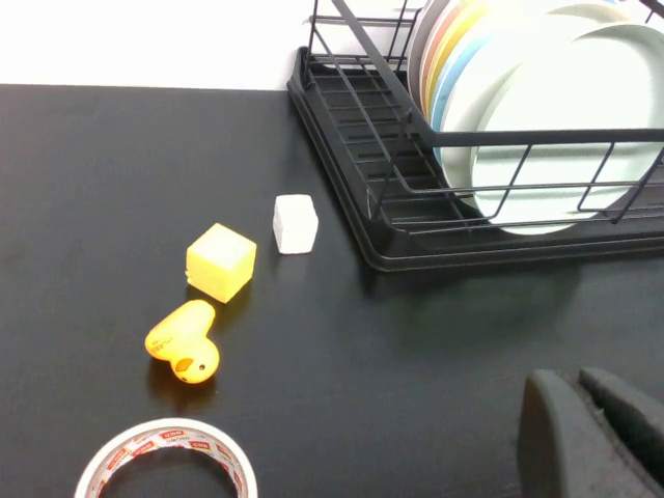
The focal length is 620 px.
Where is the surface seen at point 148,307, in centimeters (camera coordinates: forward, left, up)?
(45.5, 13.0, -3.7)

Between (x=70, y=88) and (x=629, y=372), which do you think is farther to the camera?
(x=70, y=88)

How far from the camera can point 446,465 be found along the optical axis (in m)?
0.400

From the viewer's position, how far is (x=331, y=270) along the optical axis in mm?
515

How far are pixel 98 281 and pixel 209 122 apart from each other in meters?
0.242

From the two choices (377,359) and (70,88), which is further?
(70,88)

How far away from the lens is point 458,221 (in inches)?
20.93

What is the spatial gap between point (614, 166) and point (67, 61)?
0.532 m

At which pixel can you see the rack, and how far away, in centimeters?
[354,126], 66.9 centimeters

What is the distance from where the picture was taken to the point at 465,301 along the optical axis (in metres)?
0.514

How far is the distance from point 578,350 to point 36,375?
1.286ft

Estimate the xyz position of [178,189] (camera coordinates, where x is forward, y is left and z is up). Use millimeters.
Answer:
(558, 133, 60)

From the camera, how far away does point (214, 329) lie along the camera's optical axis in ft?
1.475

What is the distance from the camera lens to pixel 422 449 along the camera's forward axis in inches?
15.96

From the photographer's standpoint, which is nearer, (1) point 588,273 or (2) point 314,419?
(2) point 314,419

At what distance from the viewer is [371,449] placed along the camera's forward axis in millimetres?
399

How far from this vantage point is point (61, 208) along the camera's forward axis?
0.516 metres

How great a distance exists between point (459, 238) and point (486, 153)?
77 millimetres
